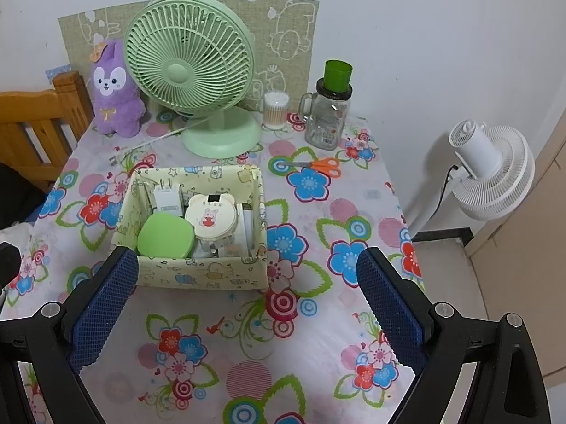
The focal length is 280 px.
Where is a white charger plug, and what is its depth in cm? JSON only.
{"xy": [166, 200], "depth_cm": 40.9}
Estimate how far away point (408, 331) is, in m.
0.06
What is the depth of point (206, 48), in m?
0.36
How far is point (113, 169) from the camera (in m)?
0.55
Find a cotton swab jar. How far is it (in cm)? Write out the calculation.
Position in the image: (276, 107)
Opposite edges: (273, 129), (277, 91)
Size in pixels = √((277 − 273)² + (129 − 91)²) = 38 px
Real size ≈ 8.6 cm
Depth = focal length × real size / size in pixels = 280 × 8.6 / 38 = 63.4 cm
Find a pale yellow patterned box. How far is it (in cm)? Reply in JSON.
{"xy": [198, 273], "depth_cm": 32.7}
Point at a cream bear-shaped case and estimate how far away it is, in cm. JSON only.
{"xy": [211, 218], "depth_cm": 39.1}
